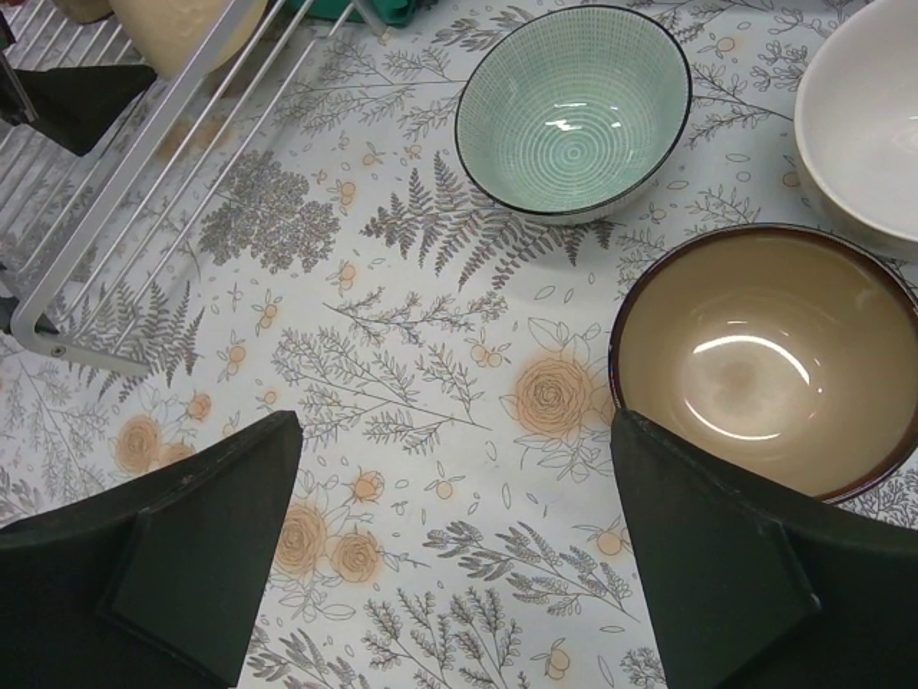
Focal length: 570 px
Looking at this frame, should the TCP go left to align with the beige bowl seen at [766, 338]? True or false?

False.

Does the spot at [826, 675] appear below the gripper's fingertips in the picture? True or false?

True.

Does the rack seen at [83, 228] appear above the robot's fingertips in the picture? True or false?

True.

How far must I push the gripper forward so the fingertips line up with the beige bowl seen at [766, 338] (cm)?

8.7 cm.

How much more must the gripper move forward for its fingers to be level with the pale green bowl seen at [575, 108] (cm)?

21.9 cm.

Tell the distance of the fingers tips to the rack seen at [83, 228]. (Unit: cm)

28.5 cm.

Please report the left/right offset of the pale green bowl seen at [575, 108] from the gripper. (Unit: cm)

6.4 cm right.

